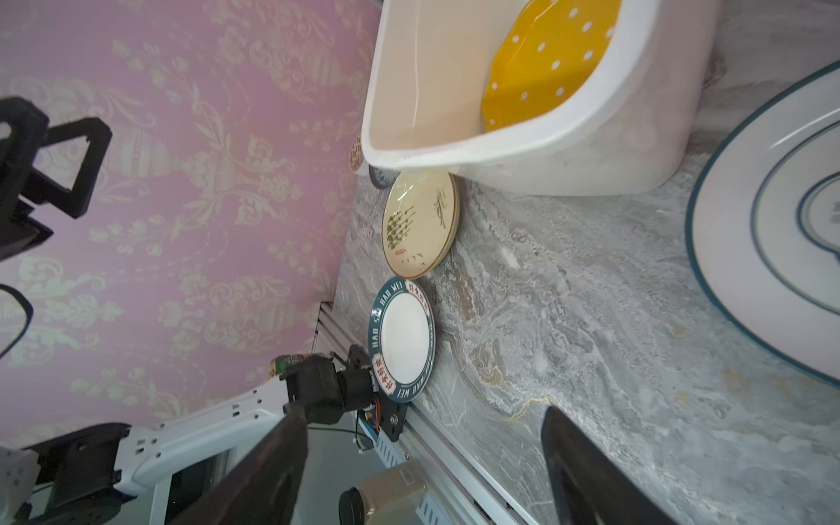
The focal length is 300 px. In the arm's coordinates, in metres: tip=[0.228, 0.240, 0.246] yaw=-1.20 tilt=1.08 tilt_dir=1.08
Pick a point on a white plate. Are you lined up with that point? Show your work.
White plate: pixel (745, 254)
Going straight down, the gripper lands at: (643, 372)
Offset right in the image ≈ 0.073 m
Offset up in the image ≈ 0.076 m
Image right, in the arm's axes = (cos(yaw), sin(yaw)) = (cos(-1.20), sin(-1.20)) = (0.362, -0.932)
Image up, in the arm's axes = (-sin(yaw), cos(yaw)) = (0.932, 0.362)
Move = offset right × image right + offset up × image up = 0.073 × (0.362, -0.932) + 0.076 × (0.932, 0.362) = (0.097, -0.041) m
Goal = tip + move = (0.228, 0.240) + (0.097, -0.041) = (0.325, 0.199) m
Distance to move = √(0.097² + (-0.041)²) = 0.105 m
Lined up (within 0.02 m)? 0.105 ≥ 0.02, so no
